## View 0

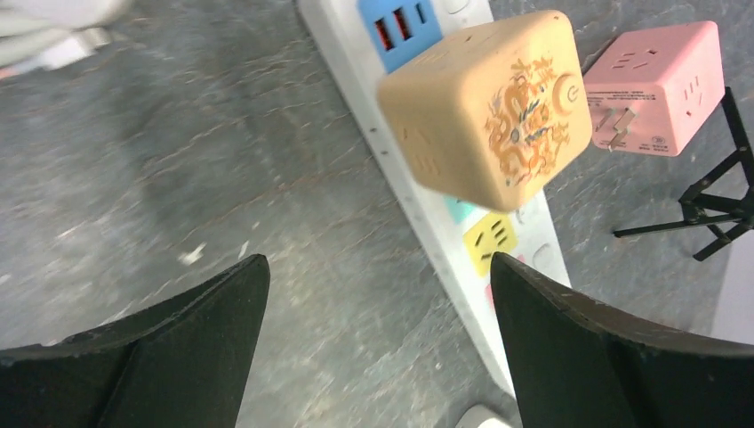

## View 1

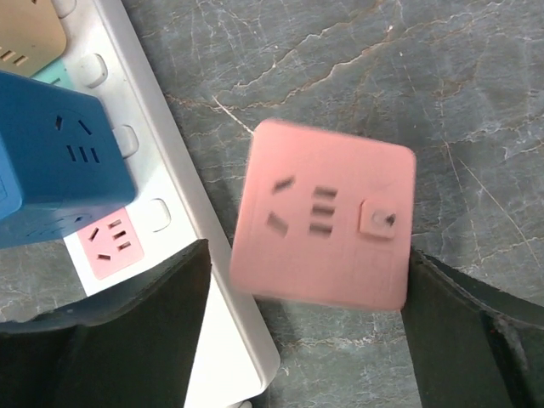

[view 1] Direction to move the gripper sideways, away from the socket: right.
